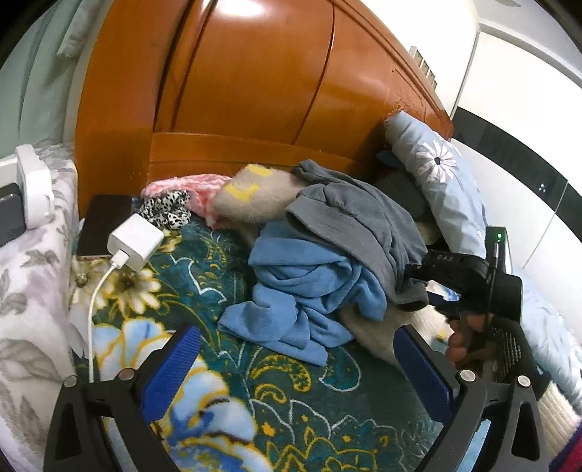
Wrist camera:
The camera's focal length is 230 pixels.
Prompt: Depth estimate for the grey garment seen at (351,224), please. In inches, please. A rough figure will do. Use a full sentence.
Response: The distance between the lens and the grey garment seen at (351,224) is 10in.

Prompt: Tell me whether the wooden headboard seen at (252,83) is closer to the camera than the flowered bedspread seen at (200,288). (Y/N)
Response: N

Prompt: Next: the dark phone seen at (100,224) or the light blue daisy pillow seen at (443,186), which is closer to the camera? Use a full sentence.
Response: Of the dark phone seen at (100,224) and the light blue daisy pillow seen at (443,186), the lower depth value goes to the dark phone.

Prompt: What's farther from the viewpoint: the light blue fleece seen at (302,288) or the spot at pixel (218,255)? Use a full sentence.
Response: In terms of distance to the camera, between the light blue fleece seen at (302,288) and the spot at pixel (218,255) the larger belongs to the spot at pixel (218,255).

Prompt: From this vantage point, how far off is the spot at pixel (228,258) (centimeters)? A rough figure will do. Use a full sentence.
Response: The z-distance from the camera to the spot at pixel (228,258) is 29cm.

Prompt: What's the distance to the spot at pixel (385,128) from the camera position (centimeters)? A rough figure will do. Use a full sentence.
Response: Relative to the camera, the spot at pixel (385,128) sits at a depth of 58cm.

